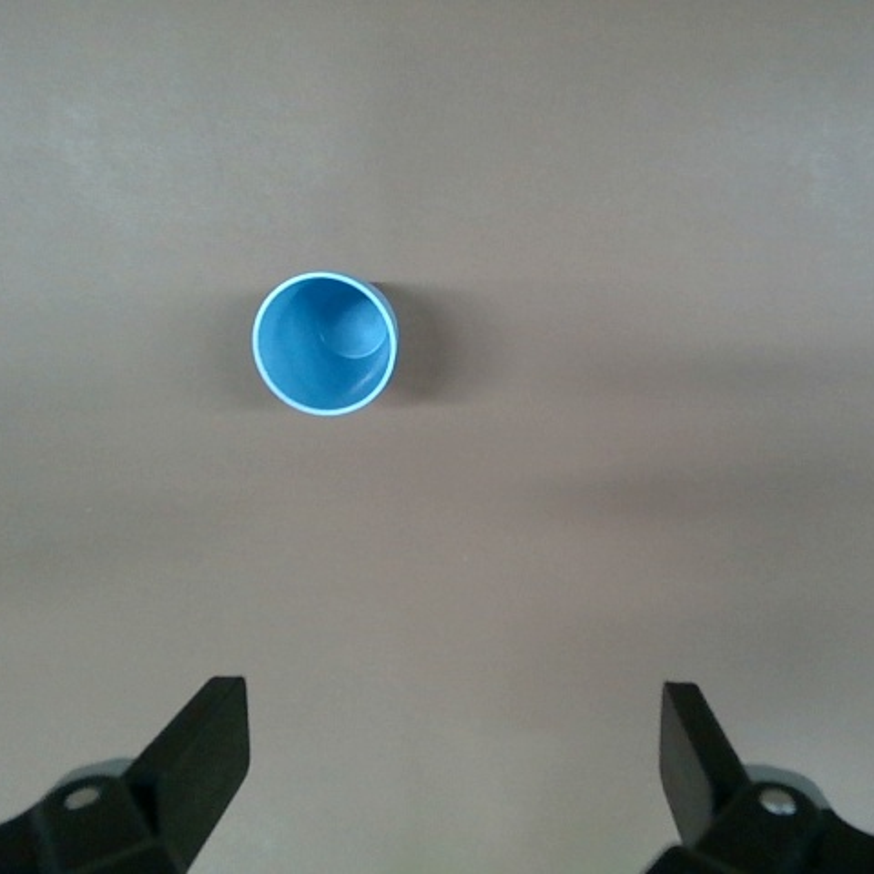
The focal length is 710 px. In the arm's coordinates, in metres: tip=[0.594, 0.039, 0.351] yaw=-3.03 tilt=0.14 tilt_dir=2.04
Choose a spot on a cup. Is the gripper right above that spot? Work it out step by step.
Cup: pixel (326, 326)
Where the gripper would land: (462, 403)
Gap right in the image ≈ -0.091 m
Gap up in the image ≈ 0.056 m
Image right, in the arm's axes = (cos(yaw), sin(yaw)) = (cos(-3.03), sin(-3.03)) = (-0.994, -0.111)
Image up, in the arm's axes = (-sin(yaw), cos(yaw)) = (0.111, -0.994)
Move = gap right × image right + gap up × image up = -0.091 × (-0.994, -0.111) + 0.056 × (0.111, -0.994) = (0.097, -0.046) m
New position = tip + move = (0.594, 0.039) + (0.097, -0.046) = (0.691, -0.007) m
Length of the move = √(0.097² + (-0.046)²) = 0.107 m
Lined up (within 0.02 m)? 0.107 ≥ 0.02, so no
